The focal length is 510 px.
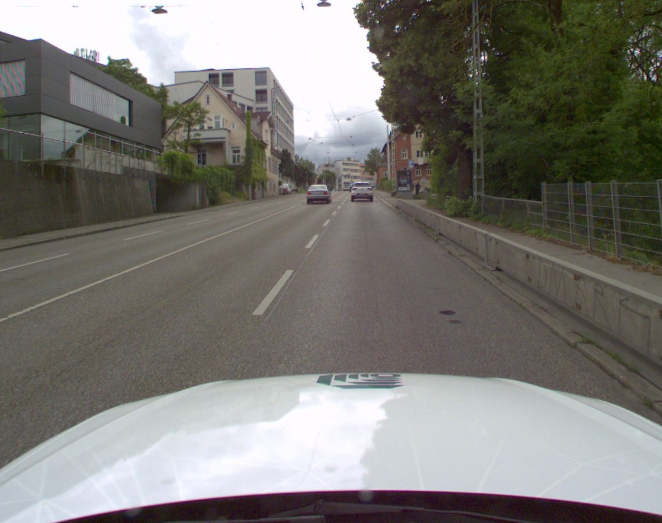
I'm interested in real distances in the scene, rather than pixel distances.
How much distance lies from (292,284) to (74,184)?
17.9 m

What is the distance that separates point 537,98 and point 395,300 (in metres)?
12.9

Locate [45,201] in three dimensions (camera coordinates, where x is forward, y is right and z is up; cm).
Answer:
(1983, -1074, 231)

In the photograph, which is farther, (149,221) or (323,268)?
(149,221)

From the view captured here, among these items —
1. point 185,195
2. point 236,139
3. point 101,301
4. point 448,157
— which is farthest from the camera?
point 236,139

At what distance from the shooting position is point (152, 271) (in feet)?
30.6

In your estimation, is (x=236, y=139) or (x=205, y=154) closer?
(x=236, y=139)

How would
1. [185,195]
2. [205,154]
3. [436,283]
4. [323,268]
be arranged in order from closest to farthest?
1. [436,283]
2. [323,268]
3. [185,195]
4. [205,154]

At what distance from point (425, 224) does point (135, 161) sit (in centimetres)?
2014

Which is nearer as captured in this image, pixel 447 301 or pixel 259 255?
pixel 447 301

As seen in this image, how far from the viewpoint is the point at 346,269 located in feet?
29.7

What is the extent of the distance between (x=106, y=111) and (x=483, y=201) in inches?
1175

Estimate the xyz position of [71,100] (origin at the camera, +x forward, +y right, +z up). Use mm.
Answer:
(32408, -16512, 10188)

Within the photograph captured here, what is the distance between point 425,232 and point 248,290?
8801mm

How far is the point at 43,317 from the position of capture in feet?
21.0

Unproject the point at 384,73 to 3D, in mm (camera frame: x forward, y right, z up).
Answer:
(22764, 2567, 8576)

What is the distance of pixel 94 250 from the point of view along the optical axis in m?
13.6

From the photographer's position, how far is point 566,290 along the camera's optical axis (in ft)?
18.0

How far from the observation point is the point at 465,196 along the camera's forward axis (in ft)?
66.4

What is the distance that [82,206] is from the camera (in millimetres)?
22432

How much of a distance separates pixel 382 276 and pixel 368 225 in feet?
32.8

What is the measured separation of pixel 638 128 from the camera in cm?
1802

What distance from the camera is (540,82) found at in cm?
1378
